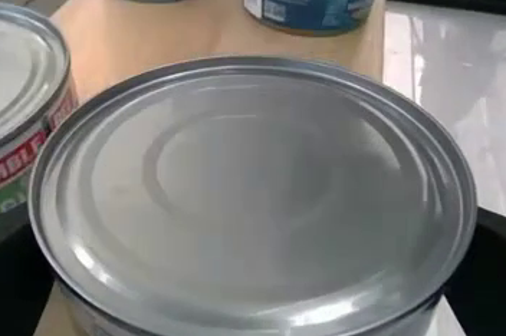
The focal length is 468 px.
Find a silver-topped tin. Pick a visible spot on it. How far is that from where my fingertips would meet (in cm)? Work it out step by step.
Where the fingertips would meet: pixel (245, 212), depth ≈ 11.0 cm
Silver-topped tin: pixel (256, 212), depth ≈ 8.5 cm
Forward = object depth - fingertip depth = 8.5 - 11.0 = -2.5 cm
Right of the fingertips ≈ 0.0 cm
Down from the fingertips ≈ -0.4 cm
Total distance = sqrt(forward^2 + right^2 + down^2) = sqrt((-2.5)^2 + 0.0^2 + (-0.4)^2) = 2.5 cm
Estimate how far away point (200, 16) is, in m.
0.28
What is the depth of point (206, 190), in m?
0.09
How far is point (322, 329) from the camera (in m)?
0.07
